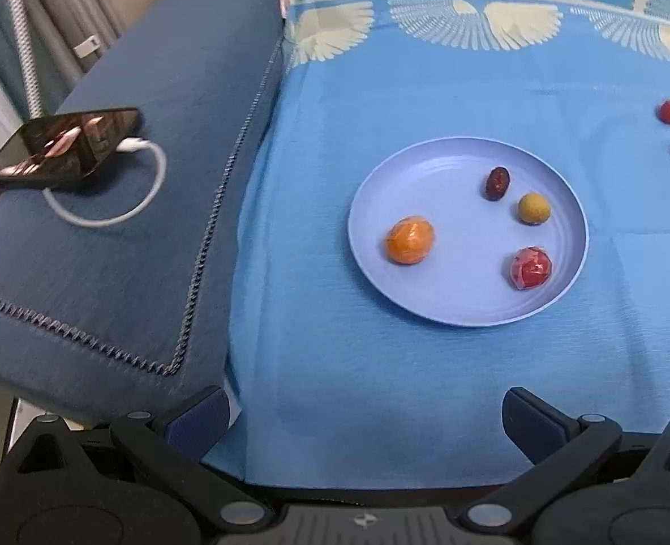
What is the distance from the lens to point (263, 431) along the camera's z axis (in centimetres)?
28.3

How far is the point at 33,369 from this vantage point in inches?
7.71

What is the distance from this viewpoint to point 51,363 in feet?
0.662

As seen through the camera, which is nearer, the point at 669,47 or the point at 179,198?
the point at 179,198

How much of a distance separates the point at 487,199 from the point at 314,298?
6.86 inches

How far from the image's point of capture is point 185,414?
0.107 meters

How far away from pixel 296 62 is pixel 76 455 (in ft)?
1.951

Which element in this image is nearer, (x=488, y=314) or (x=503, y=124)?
(x=488, y=314)

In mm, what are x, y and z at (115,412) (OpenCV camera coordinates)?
(-136, 83, 222)

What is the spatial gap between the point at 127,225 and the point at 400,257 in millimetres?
203

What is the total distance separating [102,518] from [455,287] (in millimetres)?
296

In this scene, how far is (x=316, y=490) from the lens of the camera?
0.862 feet

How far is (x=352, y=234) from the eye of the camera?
335 millimetres

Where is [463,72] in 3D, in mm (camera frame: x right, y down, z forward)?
(158, -255, 472)

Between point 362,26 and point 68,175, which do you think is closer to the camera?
point 68,175

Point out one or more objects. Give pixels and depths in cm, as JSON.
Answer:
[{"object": "blue cloth", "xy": [438, 375], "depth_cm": 28.4}, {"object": "yellowish fruit", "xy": [534, 208], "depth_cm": 31.9}, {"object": "phone", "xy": [64, 148], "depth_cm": 25.8}, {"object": "dark date", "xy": [495, 182], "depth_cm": 34.2}, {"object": "red fruit", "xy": [529, 267], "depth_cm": 28.6}, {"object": "lilac plate", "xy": [438, 301], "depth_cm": 31.2}]

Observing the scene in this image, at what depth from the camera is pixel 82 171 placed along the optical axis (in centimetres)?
24.0

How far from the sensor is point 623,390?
0.242 m
